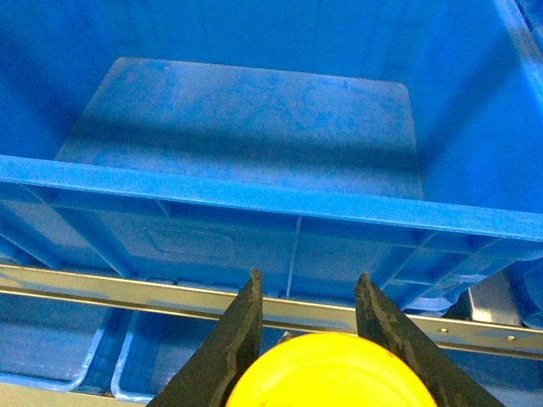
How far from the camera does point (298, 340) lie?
68 mm

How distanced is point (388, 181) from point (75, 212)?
0.295 metres

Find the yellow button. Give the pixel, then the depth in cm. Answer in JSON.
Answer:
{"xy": [327, 373], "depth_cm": 6.0}

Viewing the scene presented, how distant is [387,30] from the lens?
0.389 meters

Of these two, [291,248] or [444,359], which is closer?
[444,359]

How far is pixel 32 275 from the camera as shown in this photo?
0.295 meters

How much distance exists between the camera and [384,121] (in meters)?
0.413

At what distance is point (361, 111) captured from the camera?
1.379 feet

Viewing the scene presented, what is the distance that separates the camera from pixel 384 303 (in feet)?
0.277

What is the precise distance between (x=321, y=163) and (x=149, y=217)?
0.235 m

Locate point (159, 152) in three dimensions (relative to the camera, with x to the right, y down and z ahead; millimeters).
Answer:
(-135, -68, 386)

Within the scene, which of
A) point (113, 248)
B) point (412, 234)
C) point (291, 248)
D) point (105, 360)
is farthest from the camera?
point (105, 360)

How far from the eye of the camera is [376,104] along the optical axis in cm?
42.6

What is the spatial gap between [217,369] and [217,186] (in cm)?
10.6

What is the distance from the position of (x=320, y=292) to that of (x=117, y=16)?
40.9 cm

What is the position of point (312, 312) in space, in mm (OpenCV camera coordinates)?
(29, 85, 289)

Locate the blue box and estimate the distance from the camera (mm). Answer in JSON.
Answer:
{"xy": [254, 199], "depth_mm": 157}

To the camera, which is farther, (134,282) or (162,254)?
(134,282)

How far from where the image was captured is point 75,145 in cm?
38.9
